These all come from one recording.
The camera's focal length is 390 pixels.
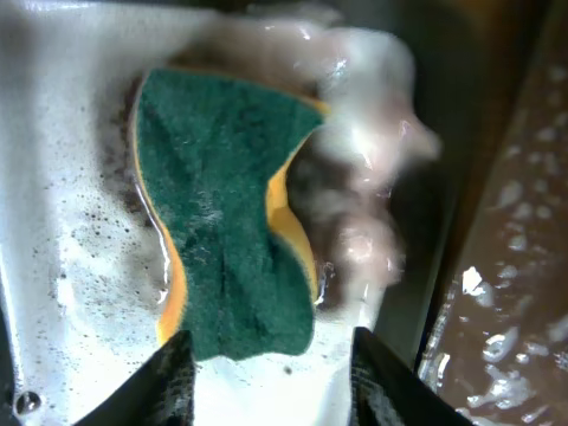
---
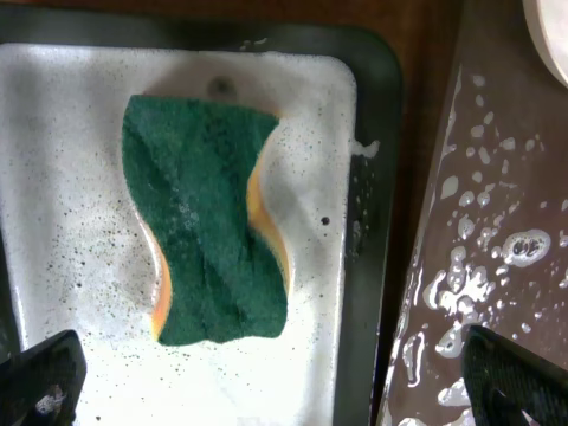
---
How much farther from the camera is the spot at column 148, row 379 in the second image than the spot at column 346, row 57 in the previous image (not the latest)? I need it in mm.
58
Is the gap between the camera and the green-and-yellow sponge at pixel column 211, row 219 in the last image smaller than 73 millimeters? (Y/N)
N
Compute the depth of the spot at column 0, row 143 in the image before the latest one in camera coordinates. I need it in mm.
147
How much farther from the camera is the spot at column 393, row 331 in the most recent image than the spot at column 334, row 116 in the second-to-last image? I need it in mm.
79
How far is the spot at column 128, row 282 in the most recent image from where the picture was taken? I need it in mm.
200
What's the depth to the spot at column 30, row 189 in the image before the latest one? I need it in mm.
154
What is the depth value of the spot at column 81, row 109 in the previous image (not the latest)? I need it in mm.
148
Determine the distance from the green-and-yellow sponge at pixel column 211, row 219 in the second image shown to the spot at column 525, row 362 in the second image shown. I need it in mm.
130
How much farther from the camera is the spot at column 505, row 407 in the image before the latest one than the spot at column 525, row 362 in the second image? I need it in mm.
172
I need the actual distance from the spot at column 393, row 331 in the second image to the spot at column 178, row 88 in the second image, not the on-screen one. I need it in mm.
191
